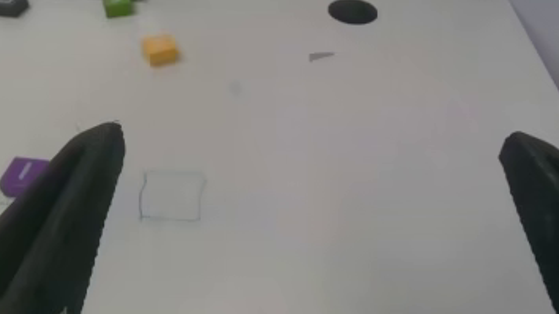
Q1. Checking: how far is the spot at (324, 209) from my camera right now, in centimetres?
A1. 40.0 cm

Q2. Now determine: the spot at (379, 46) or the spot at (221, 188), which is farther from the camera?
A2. the spot at (379, 46)

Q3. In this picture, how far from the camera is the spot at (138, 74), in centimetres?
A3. 50.9 cm

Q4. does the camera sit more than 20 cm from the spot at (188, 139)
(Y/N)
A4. Y

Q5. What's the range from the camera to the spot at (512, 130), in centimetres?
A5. 47.5 cm

